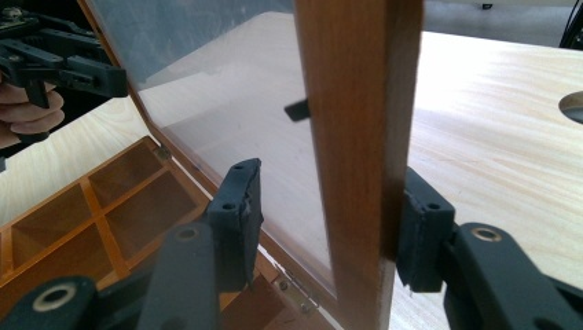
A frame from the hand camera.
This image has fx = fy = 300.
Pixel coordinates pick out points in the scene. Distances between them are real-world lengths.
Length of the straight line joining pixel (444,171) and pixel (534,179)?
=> about 5.7 cm
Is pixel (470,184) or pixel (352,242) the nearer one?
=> pixel (352,242)
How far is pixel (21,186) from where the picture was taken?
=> about 38.3 cm
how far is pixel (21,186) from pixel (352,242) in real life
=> about 47.5 cm
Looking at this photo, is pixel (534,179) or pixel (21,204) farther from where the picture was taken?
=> pixel (21,204)
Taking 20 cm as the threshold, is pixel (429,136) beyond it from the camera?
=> yes
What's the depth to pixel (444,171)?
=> about 23.2 cm
